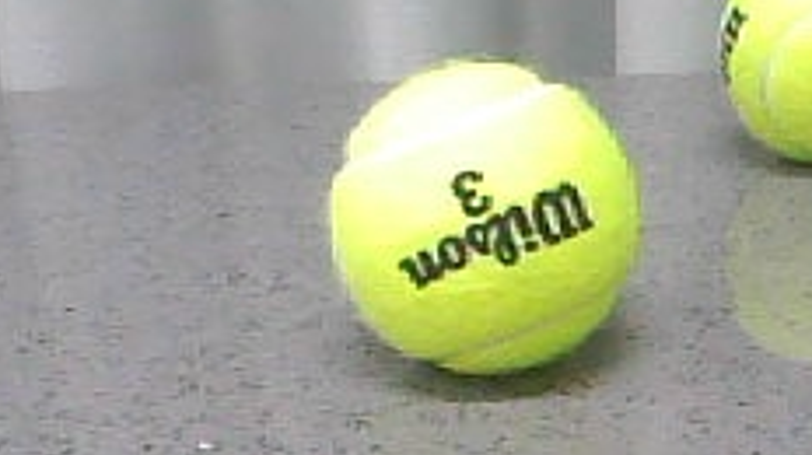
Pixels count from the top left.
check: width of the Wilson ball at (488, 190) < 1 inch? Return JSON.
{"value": false}

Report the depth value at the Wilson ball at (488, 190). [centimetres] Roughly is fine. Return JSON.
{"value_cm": 35}

